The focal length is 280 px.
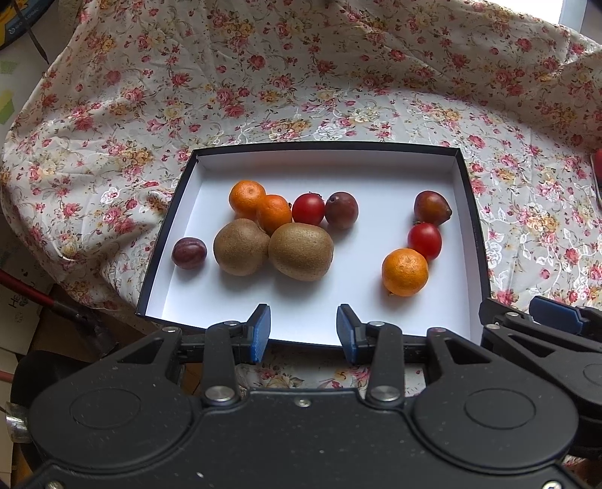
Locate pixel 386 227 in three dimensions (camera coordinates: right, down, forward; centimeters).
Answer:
(8.3, -1.7, 27.4)

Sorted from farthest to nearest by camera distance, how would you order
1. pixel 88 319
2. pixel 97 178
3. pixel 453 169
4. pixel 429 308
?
pixel 88 319 → pixel 97 178 → pixel 453 169 → pixel 429 308

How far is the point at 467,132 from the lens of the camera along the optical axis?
0.326 metres

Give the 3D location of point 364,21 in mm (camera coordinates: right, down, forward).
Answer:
(93, -341, 321)

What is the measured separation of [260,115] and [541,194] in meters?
0.424

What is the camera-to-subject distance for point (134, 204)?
31.0 centimetres

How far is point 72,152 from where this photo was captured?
0.284 m

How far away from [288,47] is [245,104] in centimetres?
11.7

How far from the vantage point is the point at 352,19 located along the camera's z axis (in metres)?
0.313

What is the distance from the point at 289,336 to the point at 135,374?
7.50 inches

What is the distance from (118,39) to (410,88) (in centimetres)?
46.2

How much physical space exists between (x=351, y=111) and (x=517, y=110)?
29.1cm

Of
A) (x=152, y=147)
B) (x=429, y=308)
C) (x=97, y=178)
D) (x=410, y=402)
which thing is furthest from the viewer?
(x=152, y=147)

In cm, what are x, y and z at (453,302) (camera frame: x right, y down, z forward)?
(13.8, 5.3, 23.0)

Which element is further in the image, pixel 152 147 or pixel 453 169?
pixel 152 147

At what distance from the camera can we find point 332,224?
27.0cm

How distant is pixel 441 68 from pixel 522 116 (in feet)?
0.522

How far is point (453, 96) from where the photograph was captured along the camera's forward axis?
1.220 feet

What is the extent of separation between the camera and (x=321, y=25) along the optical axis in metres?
0.341

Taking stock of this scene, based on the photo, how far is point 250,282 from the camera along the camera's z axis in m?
0.270

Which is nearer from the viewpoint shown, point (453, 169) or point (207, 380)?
point (207, 380)

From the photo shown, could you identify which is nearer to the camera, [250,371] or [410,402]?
[410,402]

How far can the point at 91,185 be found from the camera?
0.313 metres
